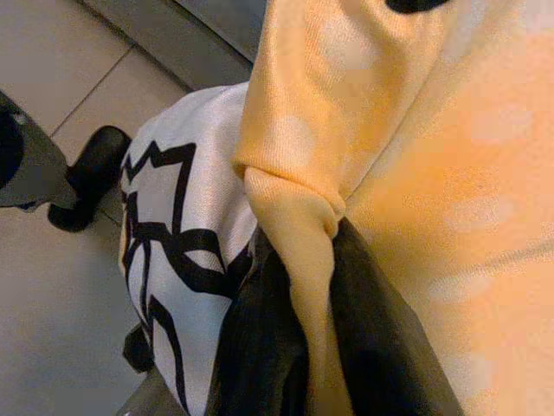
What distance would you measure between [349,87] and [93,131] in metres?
0.61

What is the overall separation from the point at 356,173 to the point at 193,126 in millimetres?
67

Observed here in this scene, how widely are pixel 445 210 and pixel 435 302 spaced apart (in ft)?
0.07

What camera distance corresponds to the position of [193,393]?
0.10 m

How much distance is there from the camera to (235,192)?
4.31 inches

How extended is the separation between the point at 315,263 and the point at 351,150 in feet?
0.10

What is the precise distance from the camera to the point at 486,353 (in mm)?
83

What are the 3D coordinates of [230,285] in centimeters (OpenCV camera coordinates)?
(-1.3, 2.2, 9.9)

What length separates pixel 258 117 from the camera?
0.07 metres

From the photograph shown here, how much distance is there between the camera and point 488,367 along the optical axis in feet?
0.27

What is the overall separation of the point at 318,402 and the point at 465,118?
7.4cm

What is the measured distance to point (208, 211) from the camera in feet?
0.36

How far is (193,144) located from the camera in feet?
0.40

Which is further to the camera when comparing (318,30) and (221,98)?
(221,98)

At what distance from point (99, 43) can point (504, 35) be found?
65.9 cm

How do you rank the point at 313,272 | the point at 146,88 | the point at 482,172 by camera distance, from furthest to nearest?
the point at 146,88
the point at 482,172
the point at 313,272

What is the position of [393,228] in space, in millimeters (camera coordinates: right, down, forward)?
(30, 6, 90)

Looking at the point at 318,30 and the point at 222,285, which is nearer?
the point at 318,30

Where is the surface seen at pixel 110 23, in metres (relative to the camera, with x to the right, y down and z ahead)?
(-0.279, -0.305, 0.590)

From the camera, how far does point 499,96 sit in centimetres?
8.7

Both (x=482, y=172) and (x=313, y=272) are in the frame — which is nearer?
(x=313, y=272)

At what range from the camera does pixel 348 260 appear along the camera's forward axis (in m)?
0.07

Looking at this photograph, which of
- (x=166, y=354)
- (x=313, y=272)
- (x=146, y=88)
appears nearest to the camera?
(x=313, y=272)
